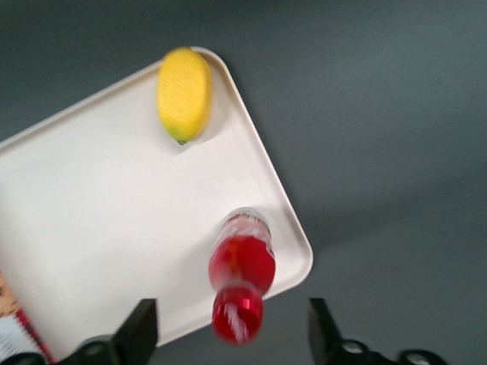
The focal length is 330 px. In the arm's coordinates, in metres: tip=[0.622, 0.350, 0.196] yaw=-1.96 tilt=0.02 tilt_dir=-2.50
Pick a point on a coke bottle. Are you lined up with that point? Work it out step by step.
Coke bottle: pixel (242, 275)
Where the gripper would land: (232, 279)
Offset right in the image ≈ 0.006 m
Offset up in the image ≈ -0.005 m
Image right, in the arm's axes = (cos(yaw), sin(yaw)) = (cos(-1.96), sin(-1.96)) = (-0.379, -0.925)
Image up, in the arm's axes = (-sin(yaw), cos(yaw)) = (0.925, -0.379)
Move = offset right × image right + offset up × image up = 0.006 × (-0.379, -0.925) + (-0.005) × (0.925, -0.379) = (-0.007, -0.004) m
Target = tip + move = (0.622, 0.350) + (-0.007, -0.004) = (0.615, 0.346) m
Distance to move = √((-0.007)² + (-0.004)²) = 0.008 m
Lined up (within 0.02 m)? 0.008 < 0.02, so yes
